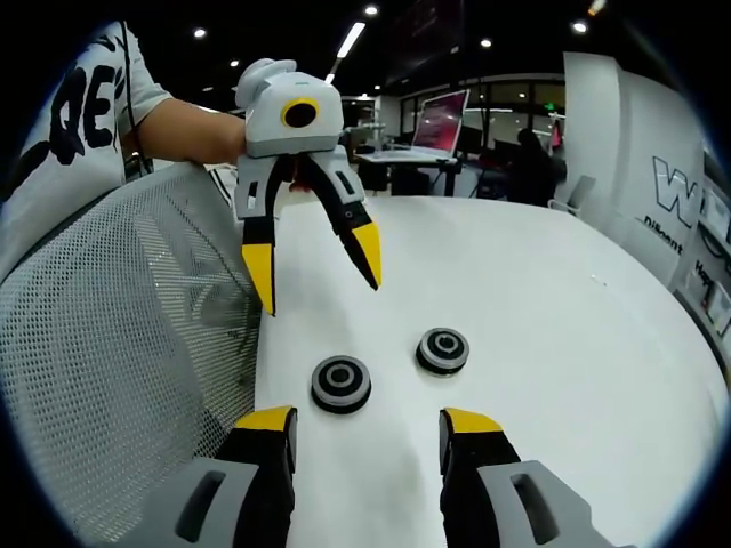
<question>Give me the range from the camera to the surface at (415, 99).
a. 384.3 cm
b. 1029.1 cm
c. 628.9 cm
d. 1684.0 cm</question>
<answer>a</answer>
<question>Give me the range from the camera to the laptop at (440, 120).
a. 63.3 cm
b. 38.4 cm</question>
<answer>a</answer>
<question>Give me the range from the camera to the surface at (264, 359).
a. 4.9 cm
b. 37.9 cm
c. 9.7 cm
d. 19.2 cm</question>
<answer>d</answer>
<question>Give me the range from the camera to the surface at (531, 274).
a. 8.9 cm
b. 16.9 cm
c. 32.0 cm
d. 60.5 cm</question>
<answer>c</answer>
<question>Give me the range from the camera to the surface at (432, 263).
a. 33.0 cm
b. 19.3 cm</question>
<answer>a</answer>
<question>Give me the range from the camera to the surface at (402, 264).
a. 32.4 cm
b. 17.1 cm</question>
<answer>a</answer>
